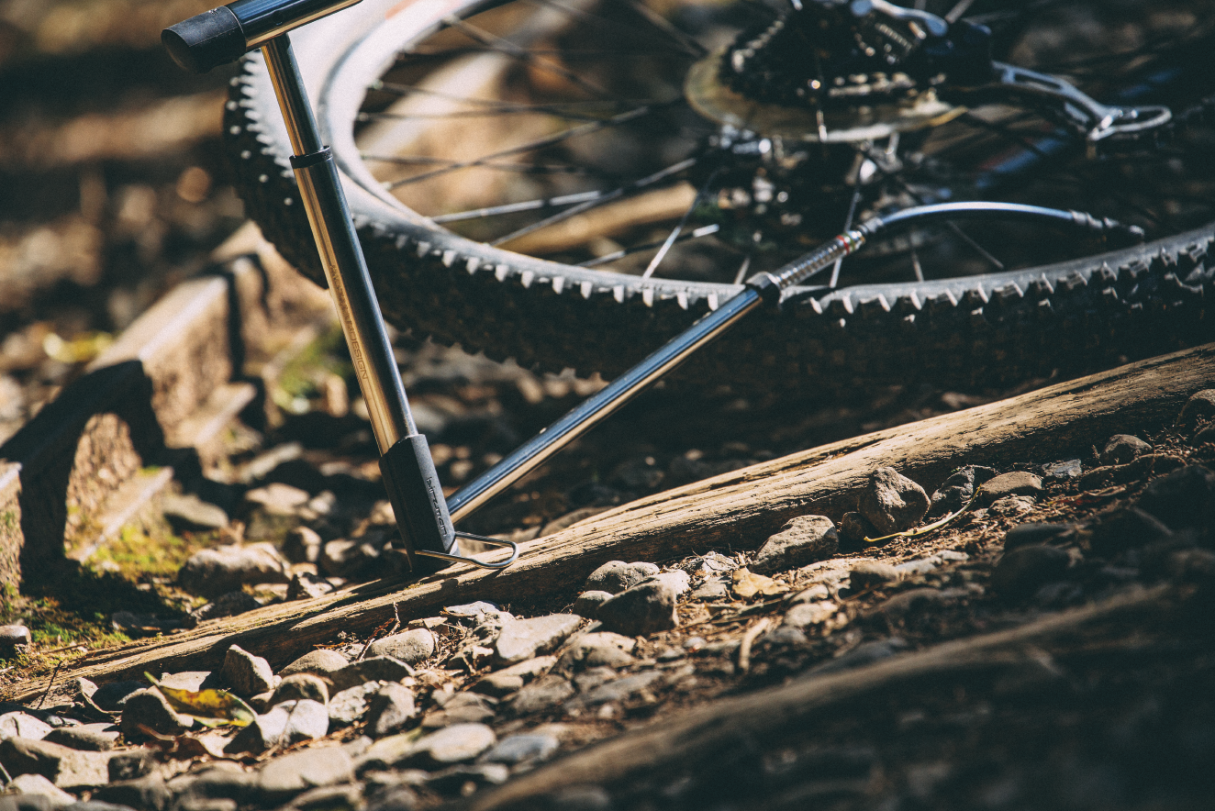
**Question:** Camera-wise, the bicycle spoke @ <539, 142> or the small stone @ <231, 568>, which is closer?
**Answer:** The small stone.

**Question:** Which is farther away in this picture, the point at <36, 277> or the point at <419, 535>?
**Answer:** The point at <36, 277>.

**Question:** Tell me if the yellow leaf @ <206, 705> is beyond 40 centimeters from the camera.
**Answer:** Yes.

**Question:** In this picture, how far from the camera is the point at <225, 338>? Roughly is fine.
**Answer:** 90 centimeters.

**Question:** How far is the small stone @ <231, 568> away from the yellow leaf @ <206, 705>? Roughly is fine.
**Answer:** 14 centimeters.

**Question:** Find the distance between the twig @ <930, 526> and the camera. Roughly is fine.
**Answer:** 59 centimeters.

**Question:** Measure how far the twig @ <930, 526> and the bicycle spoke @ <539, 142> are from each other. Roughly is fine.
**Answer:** 42 centimeters.

